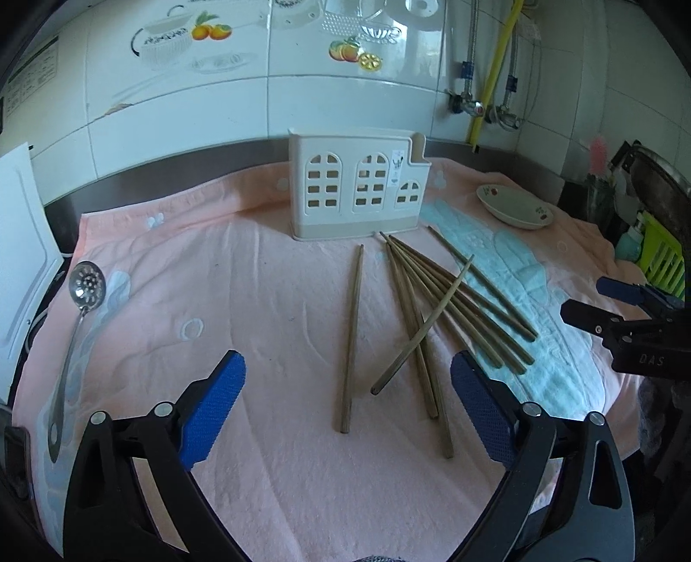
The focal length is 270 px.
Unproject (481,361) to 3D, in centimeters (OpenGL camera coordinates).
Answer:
(12.5, -7.7, -21.9)

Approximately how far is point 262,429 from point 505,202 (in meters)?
0.61

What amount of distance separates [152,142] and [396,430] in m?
0.50

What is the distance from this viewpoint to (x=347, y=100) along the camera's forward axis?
387mm

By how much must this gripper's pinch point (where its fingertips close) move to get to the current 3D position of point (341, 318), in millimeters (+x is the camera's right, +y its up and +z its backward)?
(-6, -2, -120)

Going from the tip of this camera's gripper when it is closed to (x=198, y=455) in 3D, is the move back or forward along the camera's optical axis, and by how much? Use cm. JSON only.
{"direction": "back", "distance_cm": 6.9}

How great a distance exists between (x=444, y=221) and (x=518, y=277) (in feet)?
0.54

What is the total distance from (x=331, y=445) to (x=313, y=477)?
0.03 meters

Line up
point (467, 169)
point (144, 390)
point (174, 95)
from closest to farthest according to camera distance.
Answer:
point (144, 390), point (174, 95), point (467, 169)

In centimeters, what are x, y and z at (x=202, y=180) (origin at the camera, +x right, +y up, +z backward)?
(-23.5, 15.9, -36.1)

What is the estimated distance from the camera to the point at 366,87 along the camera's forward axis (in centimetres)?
38.0

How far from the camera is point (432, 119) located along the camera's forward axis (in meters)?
0.46

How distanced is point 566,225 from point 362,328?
1.655 feet

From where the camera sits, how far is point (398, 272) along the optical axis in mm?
305

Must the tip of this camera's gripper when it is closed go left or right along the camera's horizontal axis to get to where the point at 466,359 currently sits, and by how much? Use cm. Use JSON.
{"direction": "right", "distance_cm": 4.9}

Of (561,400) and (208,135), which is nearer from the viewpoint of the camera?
(561,400)

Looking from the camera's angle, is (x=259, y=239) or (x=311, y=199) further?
(x=259, y=239)

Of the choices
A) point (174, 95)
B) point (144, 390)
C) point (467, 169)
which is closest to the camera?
point (144, 390)

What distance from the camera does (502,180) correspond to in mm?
540

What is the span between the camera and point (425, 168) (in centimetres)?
33.5

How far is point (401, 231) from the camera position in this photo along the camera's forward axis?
15.17 inches

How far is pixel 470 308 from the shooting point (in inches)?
10.66

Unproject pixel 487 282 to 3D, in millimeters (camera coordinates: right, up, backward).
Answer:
(175, -4, -302)

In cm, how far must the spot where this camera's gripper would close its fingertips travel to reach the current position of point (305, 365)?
9.3

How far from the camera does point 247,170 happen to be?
374mm

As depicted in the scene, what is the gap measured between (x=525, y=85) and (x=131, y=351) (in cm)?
93.8

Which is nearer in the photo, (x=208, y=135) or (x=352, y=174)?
(x=352, y=174)
